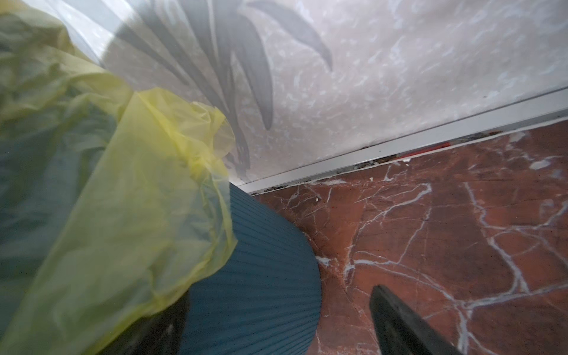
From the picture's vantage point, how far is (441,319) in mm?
183

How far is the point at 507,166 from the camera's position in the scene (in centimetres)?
19.4

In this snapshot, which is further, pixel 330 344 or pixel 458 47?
pixel 330 344

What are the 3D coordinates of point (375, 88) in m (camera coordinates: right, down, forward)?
(0.112, -0.096, 0.225)

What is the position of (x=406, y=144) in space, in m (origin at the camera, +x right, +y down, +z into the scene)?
(0.175, -0.043, 0.269)

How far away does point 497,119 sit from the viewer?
0.22 m

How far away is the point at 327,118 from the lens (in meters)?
0.27

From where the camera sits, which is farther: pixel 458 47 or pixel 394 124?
pixel 394 124

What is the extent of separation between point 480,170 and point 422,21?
14.9 cm

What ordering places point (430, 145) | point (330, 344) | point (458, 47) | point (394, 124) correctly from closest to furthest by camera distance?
point (458, 47) < point (330, 344) < point (430, 145) < point (394, 124)

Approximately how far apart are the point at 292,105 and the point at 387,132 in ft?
0.46

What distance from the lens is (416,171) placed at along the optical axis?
23.8 centimetres

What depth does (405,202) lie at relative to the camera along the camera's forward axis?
23.3 cm

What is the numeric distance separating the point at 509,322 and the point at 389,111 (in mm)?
213

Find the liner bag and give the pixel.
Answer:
[123, 200]

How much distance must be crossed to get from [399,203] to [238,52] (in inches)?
9.34

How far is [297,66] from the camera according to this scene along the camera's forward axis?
20.9 centimetres

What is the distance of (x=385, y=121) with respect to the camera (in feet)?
0.87
